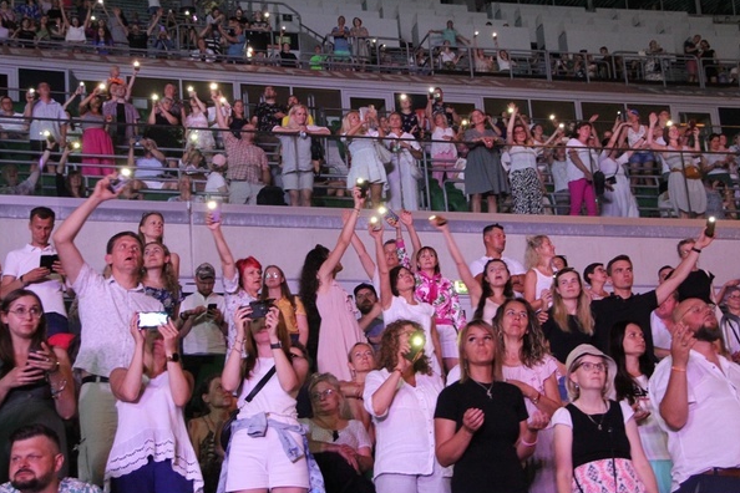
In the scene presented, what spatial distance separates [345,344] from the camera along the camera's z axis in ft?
29.1

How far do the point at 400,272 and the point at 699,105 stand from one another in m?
14.5

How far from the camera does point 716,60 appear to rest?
73.0 feet

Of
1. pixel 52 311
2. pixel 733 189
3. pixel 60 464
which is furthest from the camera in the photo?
pixel 733 189

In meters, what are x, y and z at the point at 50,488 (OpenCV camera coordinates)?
(-1.41, 1.07, 5.23)

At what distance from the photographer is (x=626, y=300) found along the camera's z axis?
27.2 feet

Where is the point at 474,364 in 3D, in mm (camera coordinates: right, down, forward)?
(545, 616, 6192)

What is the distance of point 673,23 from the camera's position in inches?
1001

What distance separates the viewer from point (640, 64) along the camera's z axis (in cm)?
2202

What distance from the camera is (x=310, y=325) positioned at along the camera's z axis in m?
9.49

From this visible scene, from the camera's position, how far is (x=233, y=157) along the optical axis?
1255 cm

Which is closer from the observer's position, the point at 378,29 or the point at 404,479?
the point at 404,479

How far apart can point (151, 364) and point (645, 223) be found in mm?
8859

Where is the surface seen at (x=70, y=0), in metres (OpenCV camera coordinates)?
(-5.01, -4.11, 19.83)

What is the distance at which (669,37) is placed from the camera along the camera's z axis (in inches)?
957

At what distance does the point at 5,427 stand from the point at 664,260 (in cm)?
967

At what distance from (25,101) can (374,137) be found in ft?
21.7

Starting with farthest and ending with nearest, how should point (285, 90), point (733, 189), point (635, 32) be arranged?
1. point (635, 32)
2. point (285, 90)
3. point (733, 189)

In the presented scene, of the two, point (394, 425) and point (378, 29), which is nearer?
point (394, 425)

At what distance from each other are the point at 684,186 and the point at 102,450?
944cm

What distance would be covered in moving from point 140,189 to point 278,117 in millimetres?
2289

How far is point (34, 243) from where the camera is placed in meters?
8.84
